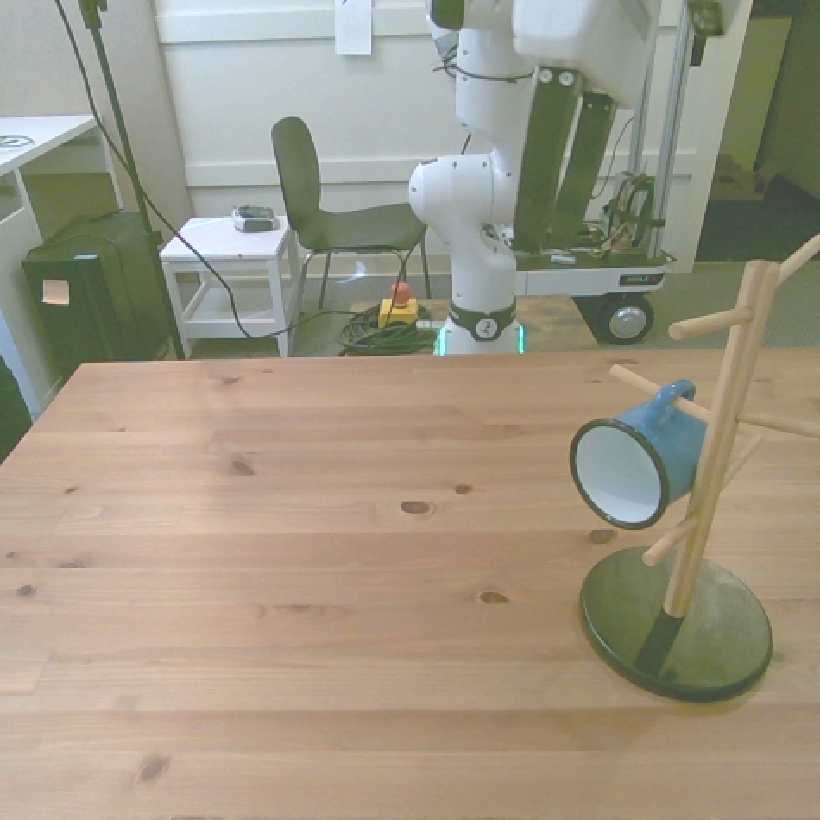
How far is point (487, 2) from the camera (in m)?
0.78
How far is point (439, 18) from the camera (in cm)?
80.5
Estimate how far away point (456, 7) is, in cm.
78.6
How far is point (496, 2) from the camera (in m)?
0.78
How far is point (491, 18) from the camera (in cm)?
79.9
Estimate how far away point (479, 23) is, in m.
0.81
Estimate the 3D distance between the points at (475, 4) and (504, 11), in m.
0.04
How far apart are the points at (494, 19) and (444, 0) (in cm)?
6.5
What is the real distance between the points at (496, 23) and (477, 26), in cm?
2.4
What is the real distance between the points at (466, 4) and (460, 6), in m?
0.008
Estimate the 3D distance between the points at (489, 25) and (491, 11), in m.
0.02
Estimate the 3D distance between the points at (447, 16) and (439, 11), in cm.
1.2
